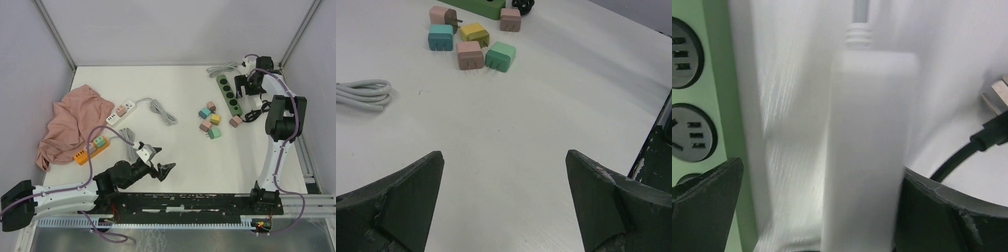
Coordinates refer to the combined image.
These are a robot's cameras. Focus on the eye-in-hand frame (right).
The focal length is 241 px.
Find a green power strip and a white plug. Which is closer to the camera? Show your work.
Green power strip: at (716, 83), depth: about 13.4 cm
White plug: at (866, 156), depth: about 10.5 cm
Comparison: 10.5 < 13.4
Answer: white plug
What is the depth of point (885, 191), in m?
0.110
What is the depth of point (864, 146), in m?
0.104
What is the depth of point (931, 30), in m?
0.149
